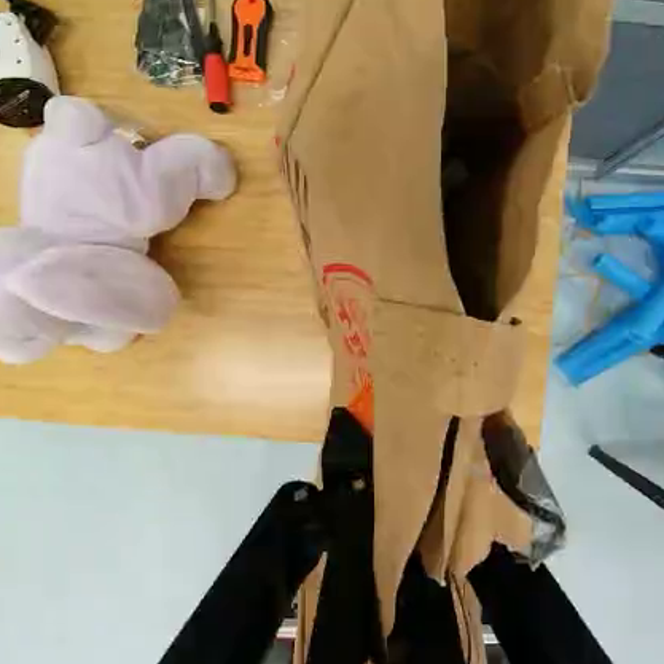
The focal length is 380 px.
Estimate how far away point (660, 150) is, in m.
0.993
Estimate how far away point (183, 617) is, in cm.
122.9
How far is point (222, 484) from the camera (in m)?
1.211
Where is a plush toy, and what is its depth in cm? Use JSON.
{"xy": [67, 276], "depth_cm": 33.2}
